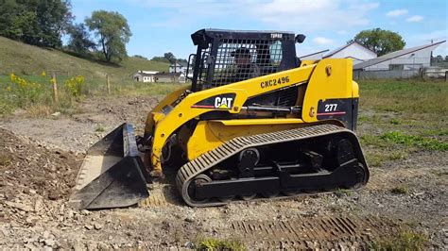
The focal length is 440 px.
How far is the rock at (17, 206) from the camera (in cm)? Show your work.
Opposite edges: (4, 201), (33, 210)
Real size: about 33.7 cm
Apparent size = sqrt((33 - 4)^2 + (210 - 201)^2) = 30 px
Distance = focal length * real size / apparent size = 440 * 33.7 / 30 = 494.3 cm
